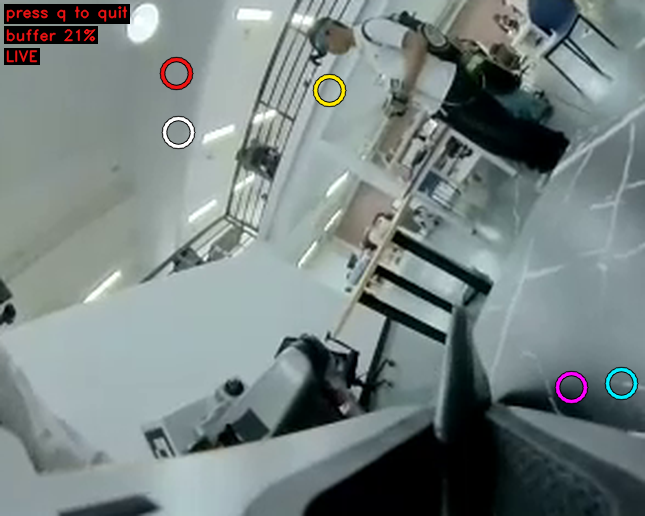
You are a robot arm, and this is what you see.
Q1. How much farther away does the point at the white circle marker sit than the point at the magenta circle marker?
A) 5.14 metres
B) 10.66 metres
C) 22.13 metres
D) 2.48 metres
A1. A)

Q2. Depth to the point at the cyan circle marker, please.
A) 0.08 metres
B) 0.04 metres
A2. A)

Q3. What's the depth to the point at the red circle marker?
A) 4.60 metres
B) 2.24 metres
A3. A)

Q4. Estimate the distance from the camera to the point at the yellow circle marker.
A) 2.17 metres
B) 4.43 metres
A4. B)

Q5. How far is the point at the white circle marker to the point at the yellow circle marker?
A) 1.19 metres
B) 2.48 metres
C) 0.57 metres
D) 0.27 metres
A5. B)

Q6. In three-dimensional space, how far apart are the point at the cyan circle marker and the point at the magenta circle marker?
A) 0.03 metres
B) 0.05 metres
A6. A)

